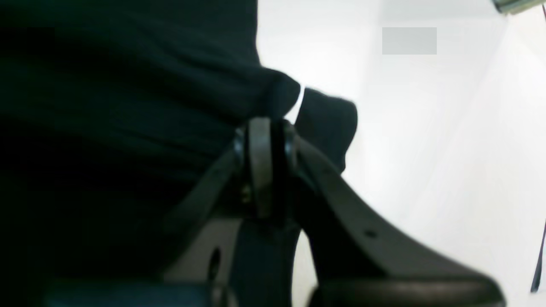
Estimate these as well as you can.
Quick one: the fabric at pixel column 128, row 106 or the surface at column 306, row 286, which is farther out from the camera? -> the surface at column 306, row 286
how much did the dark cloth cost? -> Can't tell the cloth's price from a photo.
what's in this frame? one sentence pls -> A close-up of dark fabric bunched up at the dark gripper's jaws, over a pale surface on the right.
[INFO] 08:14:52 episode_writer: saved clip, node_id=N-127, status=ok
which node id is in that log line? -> The node id is N-127.
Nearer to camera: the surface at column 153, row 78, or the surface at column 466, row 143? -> the surface at column 153, row 78
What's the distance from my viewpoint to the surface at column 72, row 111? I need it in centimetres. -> approx. 12.3 centimeters
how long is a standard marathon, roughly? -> About 42.2 km
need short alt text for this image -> Gripper at dark, folded fabric
